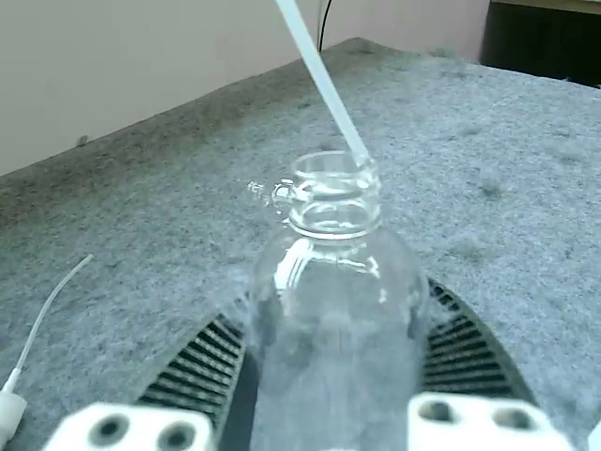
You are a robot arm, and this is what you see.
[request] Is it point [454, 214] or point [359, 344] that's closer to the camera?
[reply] point [359, 344]
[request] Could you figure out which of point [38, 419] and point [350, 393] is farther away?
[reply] point [38, 419]
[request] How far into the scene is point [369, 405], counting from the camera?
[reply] 9.1 cm
